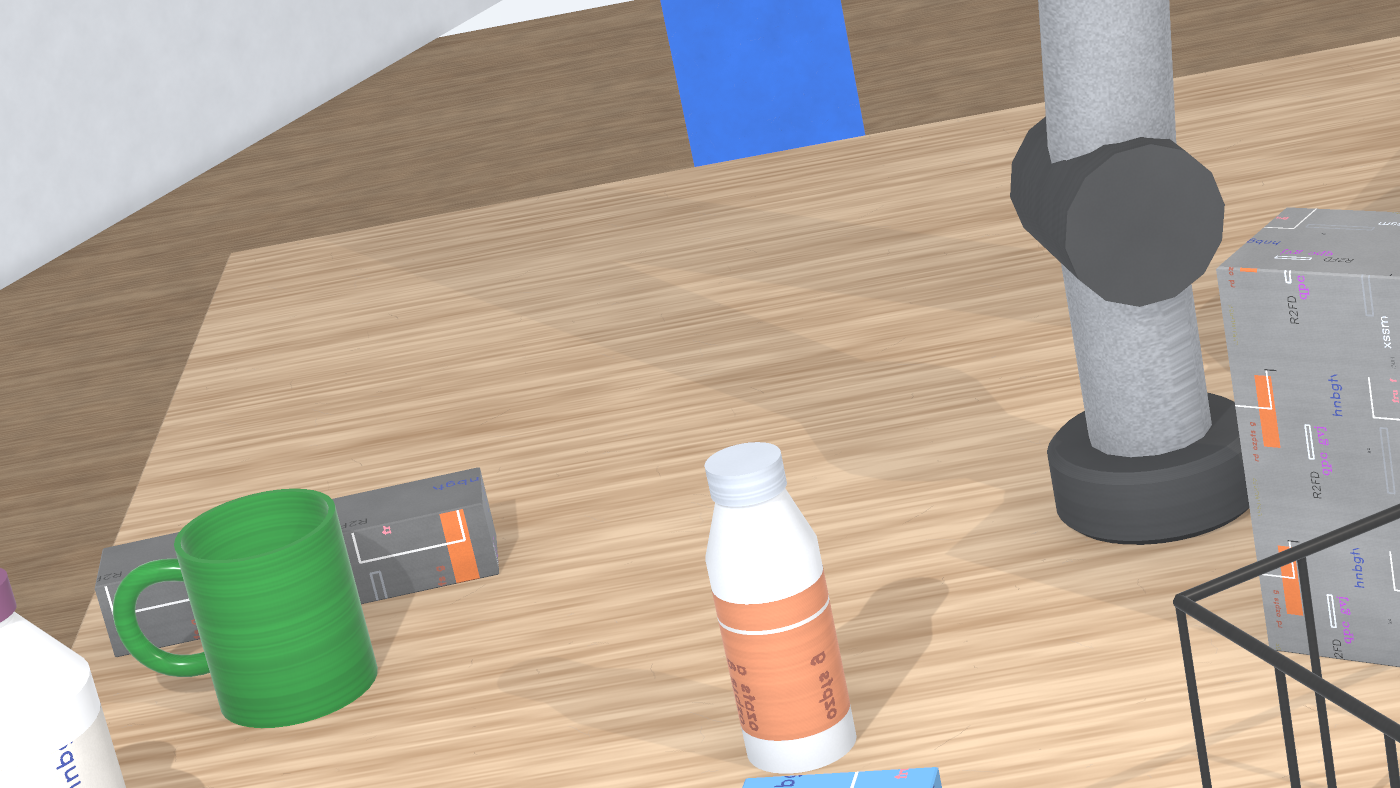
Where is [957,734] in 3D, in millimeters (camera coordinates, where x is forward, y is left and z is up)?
(1246, -102, -135)

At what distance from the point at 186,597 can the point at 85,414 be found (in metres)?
2.87

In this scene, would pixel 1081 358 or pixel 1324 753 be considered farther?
pixel 1081 358

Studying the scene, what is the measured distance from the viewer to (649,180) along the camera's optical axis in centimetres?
196.1

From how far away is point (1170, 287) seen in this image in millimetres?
1326

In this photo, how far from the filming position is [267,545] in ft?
4.62

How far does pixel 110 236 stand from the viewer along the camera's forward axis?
16.337ft

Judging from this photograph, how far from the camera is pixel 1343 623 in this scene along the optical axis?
1233 mm

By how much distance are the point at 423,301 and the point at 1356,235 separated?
0.76 metres

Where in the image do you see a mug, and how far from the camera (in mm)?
(263,609), 1345 mm

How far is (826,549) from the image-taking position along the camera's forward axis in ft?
4.67

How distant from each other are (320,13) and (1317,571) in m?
4.36

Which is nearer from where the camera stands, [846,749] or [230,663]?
[846,749]

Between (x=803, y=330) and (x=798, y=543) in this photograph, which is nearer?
(x=798, y=543)

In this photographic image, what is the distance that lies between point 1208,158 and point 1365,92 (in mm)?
121

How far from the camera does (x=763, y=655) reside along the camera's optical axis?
1223 millimetres

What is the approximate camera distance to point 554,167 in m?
4.86

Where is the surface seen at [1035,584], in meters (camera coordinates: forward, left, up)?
(1.352, -0.144, -0.082)
